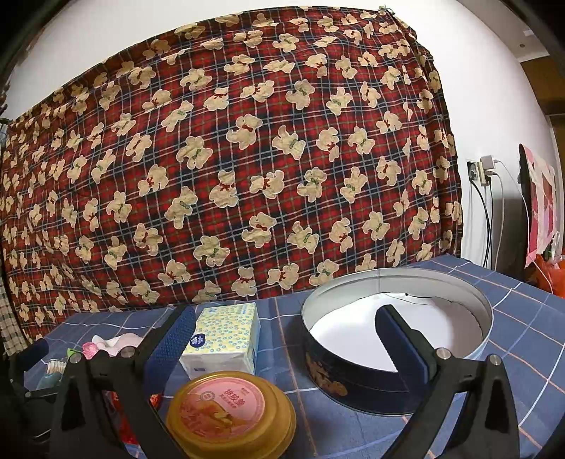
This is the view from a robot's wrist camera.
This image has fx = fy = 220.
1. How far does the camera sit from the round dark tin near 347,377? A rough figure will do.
~16 centimetres
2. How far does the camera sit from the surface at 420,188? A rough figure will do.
~51 centimetres
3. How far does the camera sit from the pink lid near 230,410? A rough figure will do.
~14 centimetres
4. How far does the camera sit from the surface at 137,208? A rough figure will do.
~38 centimetres
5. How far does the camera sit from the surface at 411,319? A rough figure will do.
~29 centimetres
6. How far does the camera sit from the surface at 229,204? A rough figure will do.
~43 centimetres
